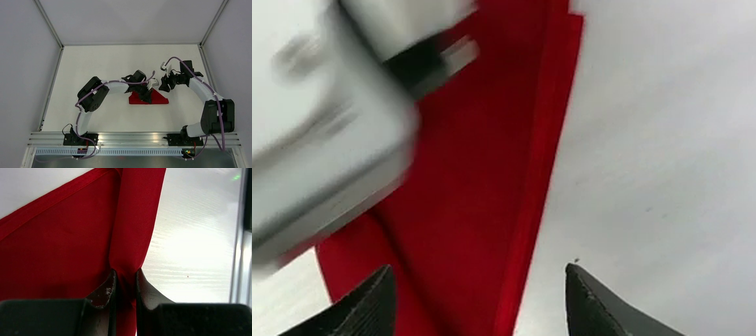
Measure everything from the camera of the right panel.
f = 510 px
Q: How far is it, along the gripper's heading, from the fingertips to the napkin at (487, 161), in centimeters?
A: The forward distance from the fingertips along the approach axis to the napkin at (487, 161) is 10.1 centimeters.
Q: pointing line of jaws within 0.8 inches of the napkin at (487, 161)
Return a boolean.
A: False
